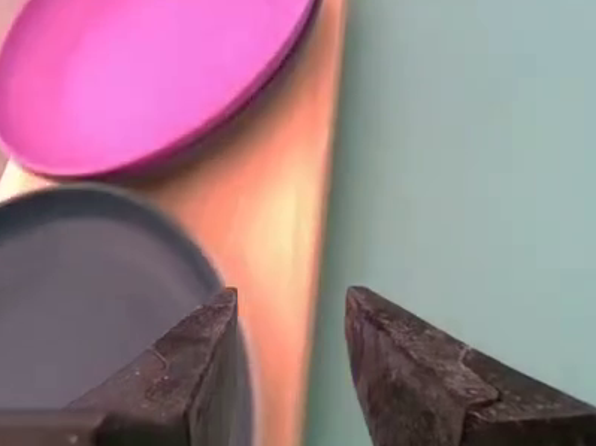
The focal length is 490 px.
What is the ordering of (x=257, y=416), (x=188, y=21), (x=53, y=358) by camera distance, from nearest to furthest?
1. (x=257, y=416)
2. (x=53, y=358)
3. (x=188, y=21)

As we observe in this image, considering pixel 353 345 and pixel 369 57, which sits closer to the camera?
pixel 353 345

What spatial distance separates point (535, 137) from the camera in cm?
23.7

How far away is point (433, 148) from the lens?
25.0 centimetres

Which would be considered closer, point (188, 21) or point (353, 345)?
point (353, 345)

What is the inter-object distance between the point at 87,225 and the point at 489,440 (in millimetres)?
200

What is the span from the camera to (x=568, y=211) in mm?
218

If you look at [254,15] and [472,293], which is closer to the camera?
[472,293]

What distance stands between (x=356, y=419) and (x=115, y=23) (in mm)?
255

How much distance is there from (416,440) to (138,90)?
0.234 meters

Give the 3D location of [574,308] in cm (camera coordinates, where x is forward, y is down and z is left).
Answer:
(20.1, 3.4, -10.9)

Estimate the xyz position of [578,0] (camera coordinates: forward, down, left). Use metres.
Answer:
(0.263, -0.115, -0.144)

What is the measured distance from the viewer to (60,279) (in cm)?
21.4

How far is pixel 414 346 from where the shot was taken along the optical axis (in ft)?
0.254

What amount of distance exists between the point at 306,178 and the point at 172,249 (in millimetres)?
65

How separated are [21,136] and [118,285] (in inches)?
4.38

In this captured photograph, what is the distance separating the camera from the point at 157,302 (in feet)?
0.633

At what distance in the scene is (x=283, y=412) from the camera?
0.171 m

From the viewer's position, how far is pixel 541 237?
0.217 metres

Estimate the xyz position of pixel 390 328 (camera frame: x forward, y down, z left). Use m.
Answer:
(0.084, 0.018, -0.016)

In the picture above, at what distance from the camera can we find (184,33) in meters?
0.262

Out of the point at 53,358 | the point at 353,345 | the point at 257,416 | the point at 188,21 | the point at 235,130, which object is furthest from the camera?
the point at 188,21

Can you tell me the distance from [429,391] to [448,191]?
18.0 centimetres
